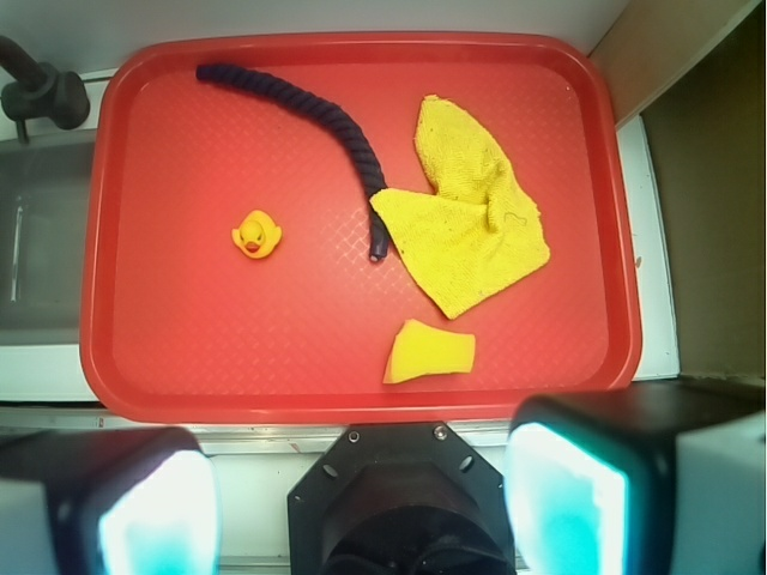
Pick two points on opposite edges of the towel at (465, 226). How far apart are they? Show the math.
Real span ≈ 13.0 cm
Opposite edges: (415, 145), (503, 288)
Apparent span = √((503 − 415)² + (288 − 145)²) = 168 px
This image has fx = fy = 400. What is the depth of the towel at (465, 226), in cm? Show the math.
Depth = focal length × real span / apparent span = 400 × 13.0 / 168 = 31.0 cm
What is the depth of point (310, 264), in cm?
30.1
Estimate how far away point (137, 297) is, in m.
0.296
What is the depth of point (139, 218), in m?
0.303
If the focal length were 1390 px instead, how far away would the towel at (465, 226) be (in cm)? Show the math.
Depth = focal length × real span / apparent span = 1390 × 13.0 / 168 = 107.6 cm
